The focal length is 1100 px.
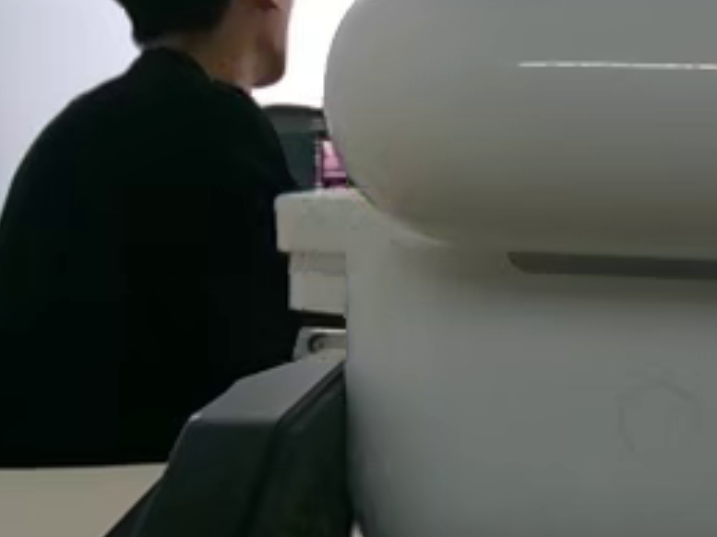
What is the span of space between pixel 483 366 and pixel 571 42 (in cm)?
2.6

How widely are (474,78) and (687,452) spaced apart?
0.109ft

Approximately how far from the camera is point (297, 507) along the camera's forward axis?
79 mm

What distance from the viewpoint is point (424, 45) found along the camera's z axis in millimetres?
75

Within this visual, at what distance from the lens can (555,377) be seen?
8.4cm

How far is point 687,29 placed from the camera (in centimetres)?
7.2

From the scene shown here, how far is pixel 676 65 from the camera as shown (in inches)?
2.81

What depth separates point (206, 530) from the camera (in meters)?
0.070

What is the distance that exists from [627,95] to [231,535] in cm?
3.8

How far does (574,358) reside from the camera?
0.274 feet

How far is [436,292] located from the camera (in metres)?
0.086

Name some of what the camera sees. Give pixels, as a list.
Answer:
- person [137,208]

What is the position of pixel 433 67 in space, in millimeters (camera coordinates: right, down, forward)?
(5, -14, 75)

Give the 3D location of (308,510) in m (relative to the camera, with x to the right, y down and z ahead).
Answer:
(-0.003, 0.018, 0.081)
